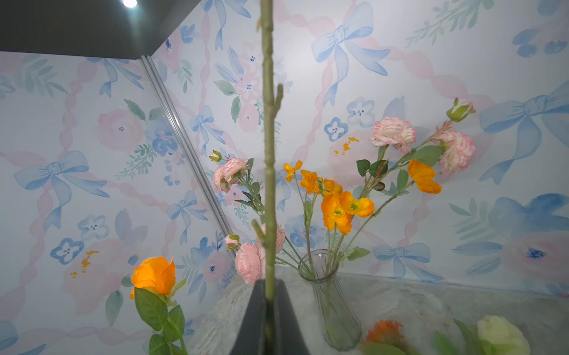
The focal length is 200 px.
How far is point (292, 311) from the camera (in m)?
0.072
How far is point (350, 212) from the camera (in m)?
0.321
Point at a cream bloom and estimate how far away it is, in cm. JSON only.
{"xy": [496, 330], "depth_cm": 38.6}
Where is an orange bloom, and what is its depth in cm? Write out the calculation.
Pixel: (421, 173)
Edge pixels: (415, 182), (434, 170)
Span in pixels = √((434 − 415)² + (182 − 170)²) = 22 px
True span ≈ 3.9 cm
Distance from the camera = focal length × true span / span in pixels = 200 × 3.9 / 22 = 35.5 cm
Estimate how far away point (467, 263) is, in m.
0.512
